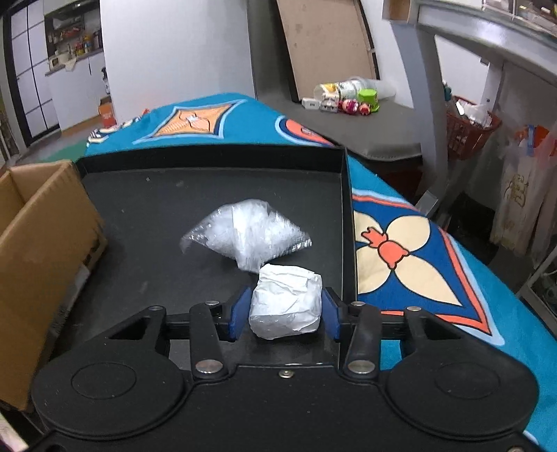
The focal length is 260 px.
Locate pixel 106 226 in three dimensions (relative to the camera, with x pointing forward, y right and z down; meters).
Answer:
(0.240, -0.201, -0.002)

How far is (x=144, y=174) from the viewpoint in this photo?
0.31 m

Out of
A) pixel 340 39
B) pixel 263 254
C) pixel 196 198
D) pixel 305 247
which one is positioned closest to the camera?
pixel 263 254

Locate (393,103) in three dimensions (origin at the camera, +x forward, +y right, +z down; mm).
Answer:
(683, 327, -383)

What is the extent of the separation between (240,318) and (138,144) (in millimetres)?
436

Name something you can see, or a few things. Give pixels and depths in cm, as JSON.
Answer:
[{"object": "black tray", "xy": [146, 195], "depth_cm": 27.6}, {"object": "crumpled white wad", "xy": [285, 301], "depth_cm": 12.4}]

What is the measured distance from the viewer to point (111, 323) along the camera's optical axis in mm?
160

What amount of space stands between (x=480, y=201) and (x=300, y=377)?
2.468 ft

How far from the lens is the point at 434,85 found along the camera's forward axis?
0.27 meters

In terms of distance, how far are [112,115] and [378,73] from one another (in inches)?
75.19

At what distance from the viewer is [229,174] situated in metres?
0.29

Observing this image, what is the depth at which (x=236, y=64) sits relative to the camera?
4.447ft

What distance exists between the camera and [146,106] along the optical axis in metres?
1.23

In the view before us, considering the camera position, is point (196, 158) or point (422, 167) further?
point (422, 167)

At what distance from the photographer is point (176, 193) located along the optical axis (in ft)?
0.90

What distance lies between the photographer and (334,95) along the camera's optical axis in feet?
1.87

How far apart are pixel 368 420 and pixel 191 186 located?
11.28 inches
